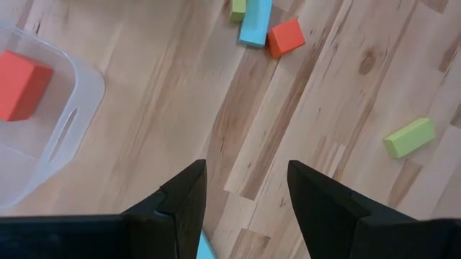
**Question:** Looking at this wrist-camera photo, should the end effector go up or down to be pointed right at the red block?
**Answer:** up

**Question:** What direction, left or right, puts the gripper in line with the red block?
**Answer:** left

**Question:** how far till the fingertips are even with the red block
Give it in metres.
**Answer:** 0.124 meters

